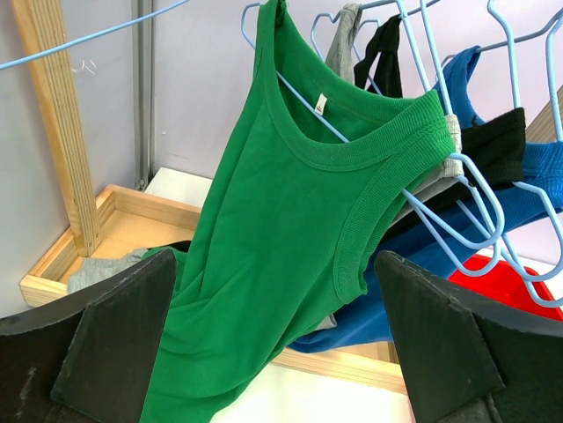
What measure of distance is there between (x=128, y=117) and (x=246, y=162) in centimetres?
38.0

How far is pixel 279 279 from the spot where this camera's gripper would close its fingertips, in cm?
23.8

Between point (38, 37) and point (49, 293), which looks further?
point (49, 293)

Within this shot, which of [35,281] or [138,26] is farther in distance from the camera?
[138,26]

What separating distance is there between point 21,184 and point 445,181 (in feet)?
1.493

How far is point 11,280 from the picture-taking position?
432 mm

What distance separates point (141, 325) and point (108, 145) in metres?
0.579

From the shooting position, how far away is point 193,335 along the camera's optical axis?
16.88 inches

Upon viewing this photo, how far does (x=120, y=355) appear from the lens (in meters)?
0.096

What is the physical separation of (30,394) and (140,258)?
50.7cm

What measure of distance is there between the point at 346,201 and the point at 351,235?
0.029m

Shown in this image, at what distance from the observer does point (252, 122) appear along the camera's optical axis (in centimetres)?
39.8

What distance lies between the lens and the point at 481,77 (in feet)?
1.984

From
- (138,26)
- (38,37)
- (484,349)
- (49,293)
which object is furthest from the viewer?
(138,26)

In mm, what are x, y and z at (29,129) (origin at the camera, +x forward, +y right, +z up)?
(390, -292, 98)

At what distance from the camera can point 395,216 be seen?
27.2 cm

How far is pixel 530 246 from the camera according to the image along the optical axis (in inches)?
33.51

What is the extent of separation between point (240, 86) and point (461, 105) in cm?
41.7

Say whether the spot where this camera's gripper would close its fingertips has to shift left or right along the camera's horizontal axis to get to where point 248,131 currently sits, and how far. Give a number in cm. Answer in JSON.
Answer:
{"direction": "left", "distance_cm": 3.8}

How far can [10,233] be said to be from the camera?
0.408 metres

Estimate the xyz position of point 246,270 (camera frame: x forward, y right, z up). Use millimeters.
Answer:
(431, -45, -69)

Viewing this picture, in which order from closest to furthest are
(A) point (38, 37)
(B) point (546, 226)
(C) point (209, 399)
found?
(A) point (38, 37), (C) point (209, 399), (B) point (546, 226)

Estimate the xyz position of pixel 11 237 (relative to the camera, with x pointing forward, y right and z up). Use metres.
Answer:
(0.411, -0.329, -0.028)

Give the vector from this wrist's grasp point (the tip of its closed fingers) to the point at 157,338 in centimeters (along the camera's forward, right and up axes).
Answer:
(-2.5, -4.4, -2.6)

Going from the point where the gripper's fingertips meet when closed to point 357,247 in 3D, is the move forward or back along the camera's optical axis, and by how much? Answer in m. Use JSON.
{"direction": "forward", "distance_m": 0.141}

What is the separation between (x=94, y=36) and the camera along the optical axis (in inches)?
18.16

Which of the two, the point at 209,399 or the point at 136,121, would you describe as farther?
the point at 136,121
